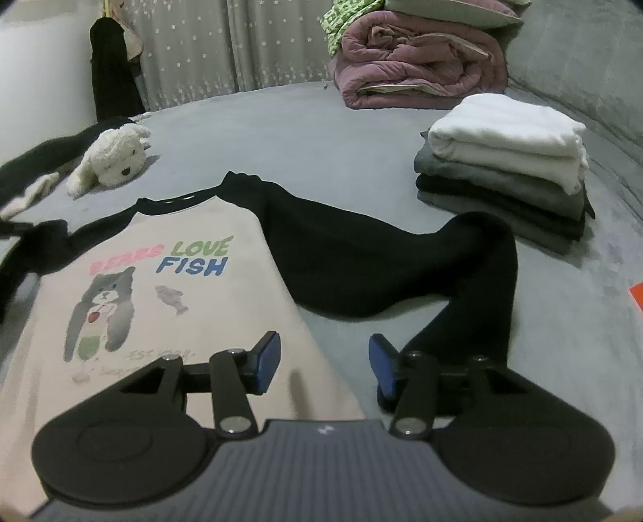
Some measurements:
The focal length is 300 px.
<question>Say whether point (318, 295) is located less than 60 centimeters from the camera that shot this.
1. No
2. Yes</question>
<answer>2</answer>
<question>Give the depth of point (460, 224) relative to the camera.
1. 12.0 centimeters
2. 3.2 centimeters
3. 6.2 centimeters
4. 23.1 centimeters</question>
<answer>4</answer>
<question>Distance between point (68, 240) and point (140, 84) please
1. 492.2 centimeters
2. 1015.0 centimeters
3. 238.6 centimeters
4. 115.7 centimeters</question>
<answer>3</answer>
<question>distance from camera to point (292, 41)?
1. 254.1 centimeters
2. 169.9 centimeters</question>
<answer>2</answer>
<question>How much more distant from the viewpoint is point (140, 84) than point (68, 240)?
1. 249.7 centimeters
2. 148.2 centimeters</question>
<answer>2</answer>
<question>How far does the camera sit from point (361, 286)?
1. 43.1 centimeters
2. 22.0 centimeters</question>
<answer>2</answer>
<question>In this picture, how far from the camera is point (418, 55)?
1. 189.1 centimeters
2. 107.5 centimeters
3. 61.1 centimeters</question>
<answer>3</answer>
